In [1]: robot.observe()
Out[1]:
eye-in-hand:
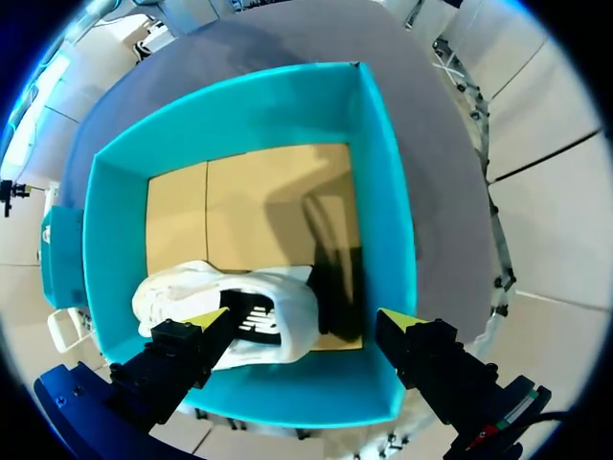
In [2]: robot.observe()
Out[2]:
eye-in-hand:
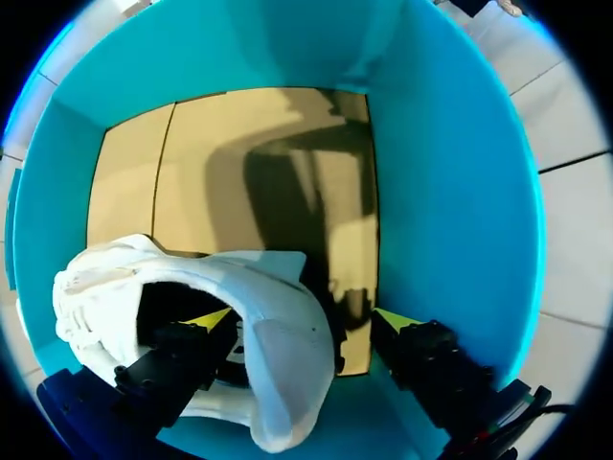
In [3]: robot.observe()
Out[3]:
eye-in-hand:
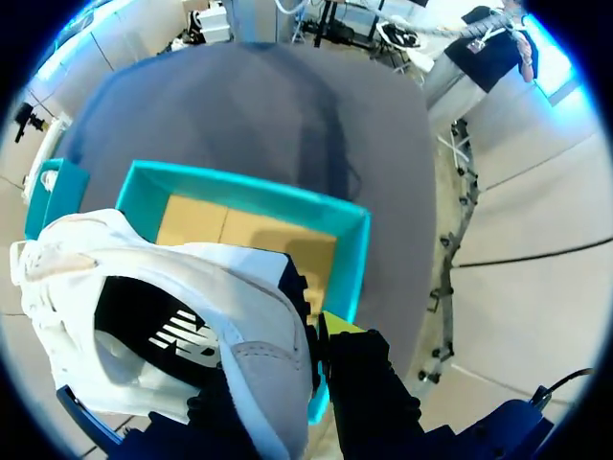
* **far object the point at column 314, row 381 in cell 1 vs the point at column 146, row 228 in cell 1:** The point at column 146, row 228 in cell 1
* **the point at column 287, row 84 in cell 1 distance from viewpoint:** 14.5 centimetres
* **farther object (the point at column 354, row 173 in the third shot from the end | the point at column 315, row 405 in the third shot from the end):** The point at column 354, row 173 in the third shot from the end
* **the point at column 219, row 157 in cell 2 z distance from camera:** 16.3 centimetres
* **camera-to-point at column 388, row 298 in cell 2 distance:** 14.2 centimetres
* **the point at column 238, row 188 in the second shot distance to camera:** 16.2 centimetres
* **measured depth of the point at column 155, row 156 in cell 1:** 22.5 centimetres
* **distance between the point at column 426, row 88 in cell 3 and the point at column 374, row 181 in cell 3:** 165.2 centimetres
